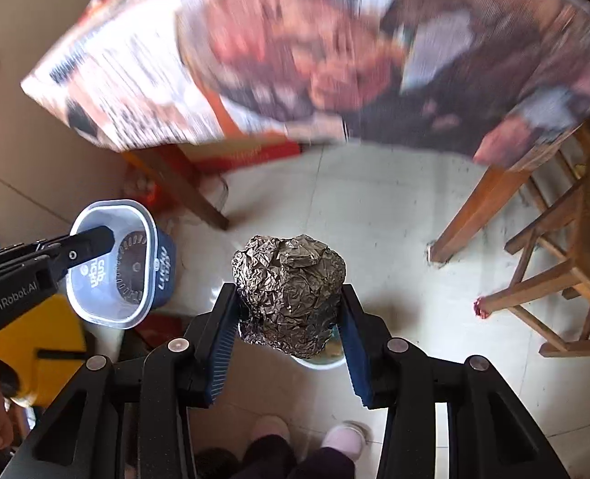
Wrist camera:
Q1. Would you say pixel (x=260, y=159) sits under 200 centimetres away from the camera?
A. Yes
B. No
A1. A. Yes

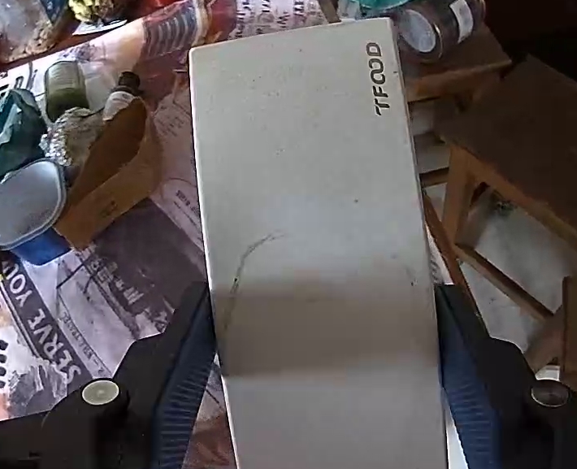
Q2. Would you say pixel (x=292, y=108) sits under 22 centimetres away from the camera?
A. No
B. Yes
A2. B. Yes

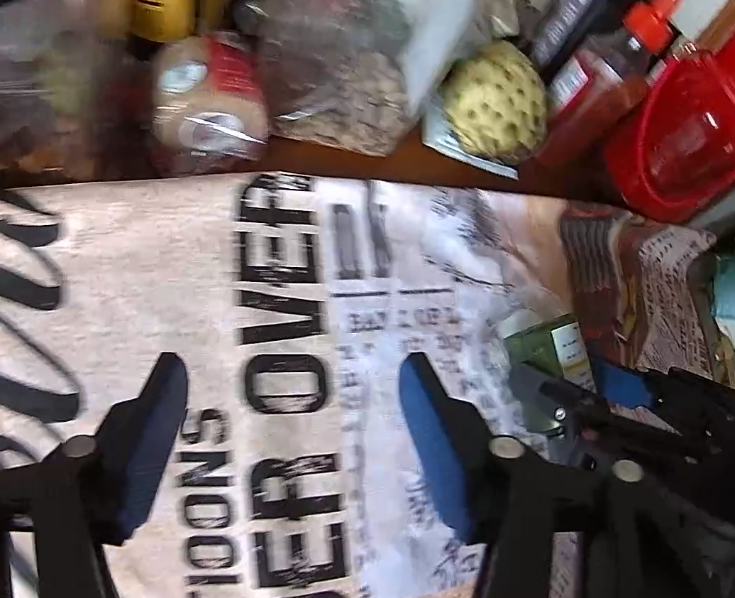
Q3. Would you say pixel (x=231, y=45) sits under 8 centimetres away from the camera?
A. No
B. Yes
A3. A. No

